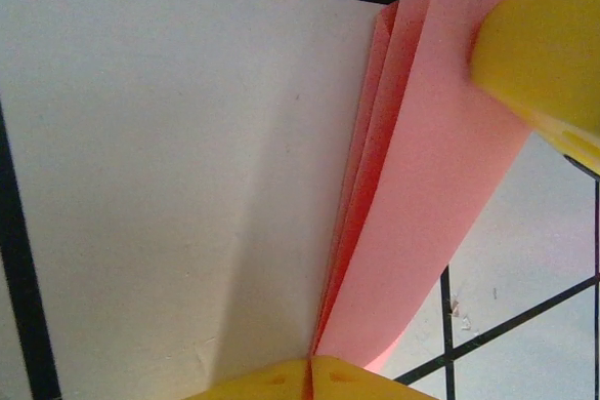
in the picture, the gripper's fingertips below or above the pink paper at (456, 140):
below
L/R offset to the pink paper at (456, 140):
0.04 metres to the right
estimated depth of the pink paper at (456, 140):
0.11 metres
